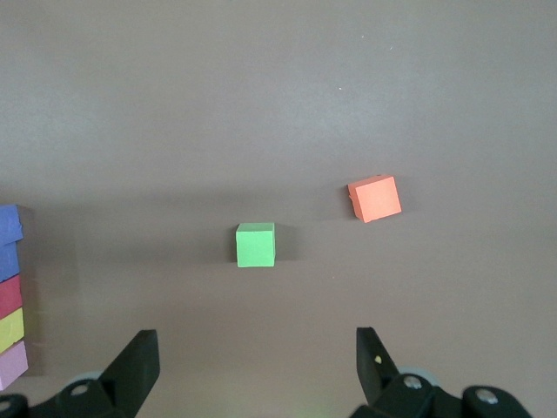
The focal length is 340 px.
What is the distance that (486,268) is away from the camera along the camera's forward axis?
60.8 cm

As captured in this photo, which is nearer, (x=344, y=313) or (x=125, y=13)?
(x=125, y=13)

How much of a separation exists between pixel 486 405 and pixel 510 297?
652 mm

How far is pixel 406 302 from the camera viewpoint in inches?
24.38

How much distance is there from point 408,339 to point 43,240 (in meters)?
0.69

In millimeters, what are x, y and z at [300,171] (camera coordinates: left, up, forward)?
(-34, 67, 575)

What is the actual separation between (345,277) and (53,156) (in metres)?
0.55

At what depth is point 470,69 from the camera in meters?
0.55

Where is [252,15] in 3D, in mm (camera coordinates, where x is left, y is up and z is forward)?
(44, 309, 530)

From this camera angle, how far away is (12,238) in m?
0.58

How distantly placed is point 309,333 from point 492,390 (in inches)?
22.12

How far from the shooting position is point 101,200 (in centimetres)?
58.3

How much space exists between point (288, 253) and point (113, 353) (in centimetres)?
38.7

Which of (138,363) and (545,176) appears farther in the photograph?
(545,176)

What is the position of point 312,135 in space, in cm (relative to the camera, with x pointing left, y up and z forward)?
(-5.4, 12.5, 56.4)

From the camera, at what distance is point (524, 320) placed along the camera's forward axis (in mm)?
626

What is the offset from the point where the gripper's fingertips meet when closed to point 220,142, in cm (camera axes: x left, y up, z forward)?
(9.0, 17.4, 40.2)

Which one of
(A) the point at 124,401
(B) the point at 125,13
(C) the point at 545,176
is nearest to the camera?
(A) the point at 124,401

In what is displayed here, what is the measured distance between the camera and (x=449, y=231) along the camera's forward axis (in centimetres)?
59.5

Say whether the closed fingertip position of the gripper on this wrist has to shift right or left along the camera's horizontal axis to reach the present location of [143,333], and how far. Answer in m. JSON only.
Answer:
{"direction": "left", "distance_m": 0.050}

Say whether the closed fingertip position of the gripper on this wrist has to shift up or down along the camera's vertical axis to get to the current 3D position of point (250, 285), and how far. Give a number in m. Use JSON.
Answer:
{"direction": "down", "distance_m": 0.076}

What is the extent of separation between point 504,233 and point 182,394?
0.67 meters

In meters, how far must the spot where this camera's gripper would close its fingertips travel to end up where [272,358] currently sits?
0.52

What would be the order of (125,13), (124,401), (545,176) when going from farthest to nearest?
(545,176) > (125,13) > (124,401)

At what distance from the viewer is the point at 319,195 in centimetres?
58.3

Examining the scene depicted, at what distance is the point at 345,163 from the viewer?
0.57 metres
